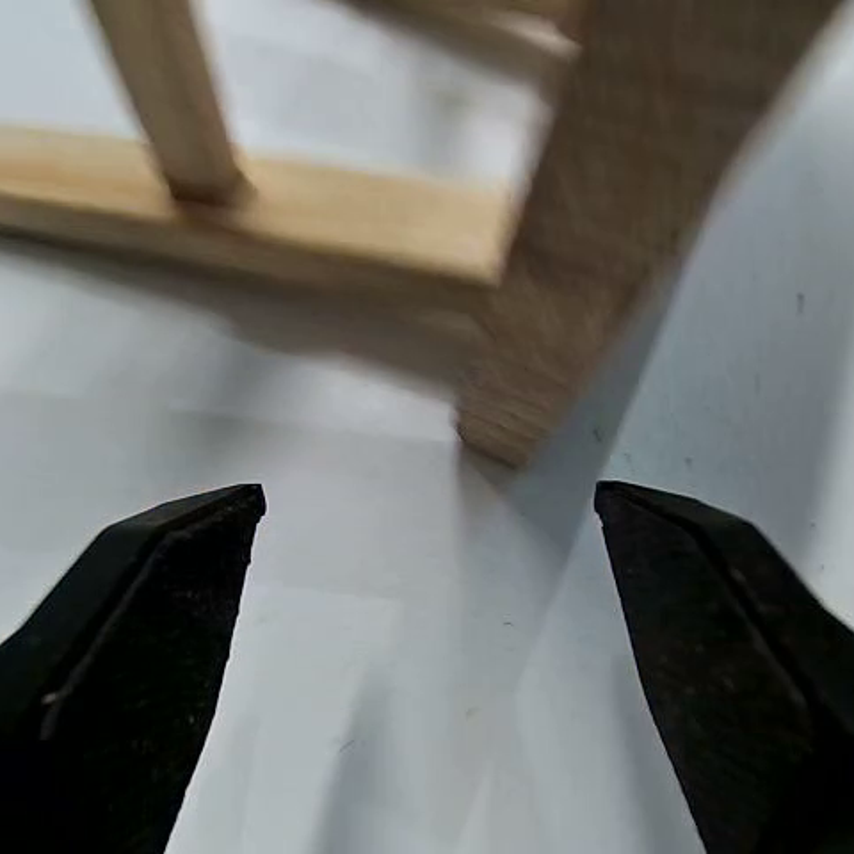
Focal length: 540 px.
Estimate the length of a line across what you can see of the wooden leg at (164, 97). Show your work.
Real span ~ 2.2 cm
Edges: (135, 109), (211, 78)
Span in the image = sqrt((211 - 135)**2 + (109 - 78)**2) = 82 px
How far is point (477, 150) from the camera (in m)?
0.198
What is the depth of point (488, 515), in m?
0.142
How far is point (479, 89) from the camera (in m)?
0.212
